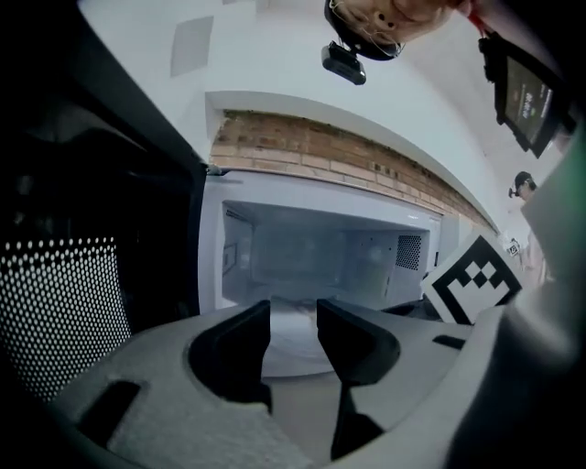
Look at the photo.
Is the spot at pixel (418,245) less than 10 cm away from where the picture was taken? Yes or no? No
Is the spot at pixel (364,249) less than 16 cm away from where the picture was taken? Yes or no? No
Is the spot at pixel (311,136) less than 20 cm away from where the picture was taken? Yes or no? No
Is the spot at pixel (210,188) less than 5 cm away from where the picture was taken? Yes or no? No
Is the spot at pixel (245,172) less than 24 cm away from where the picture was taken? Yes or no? Yes
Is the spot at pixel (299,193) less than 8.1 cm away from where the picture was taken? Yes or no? No
